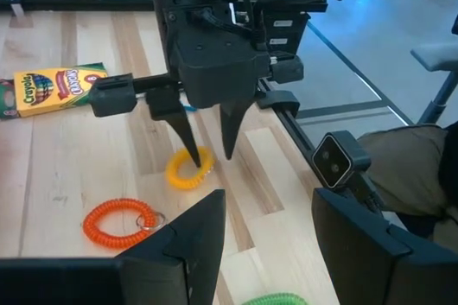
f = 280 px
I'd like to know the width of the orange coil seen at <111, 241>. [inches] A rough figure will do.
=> about 2 inches
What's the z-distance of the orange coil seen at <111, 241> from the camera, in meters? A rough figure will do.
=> about 0.22 meters
